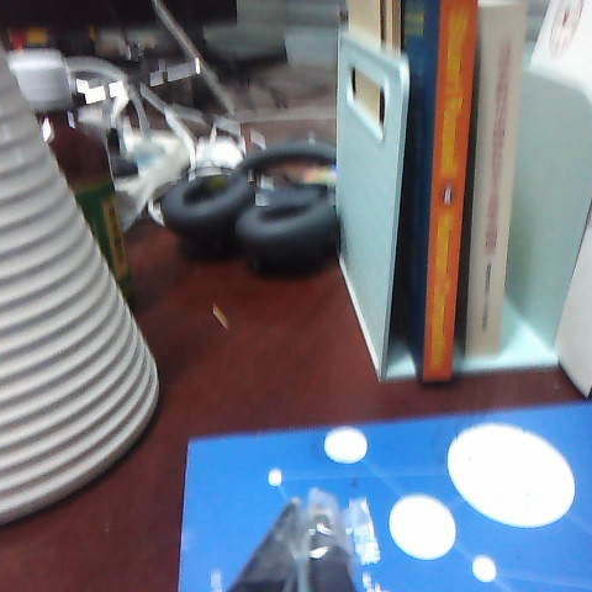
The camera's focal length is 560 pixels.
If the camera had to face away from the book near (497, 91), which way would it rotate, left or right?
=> left
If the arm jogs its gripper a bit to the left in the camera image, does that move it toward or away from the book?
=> away from
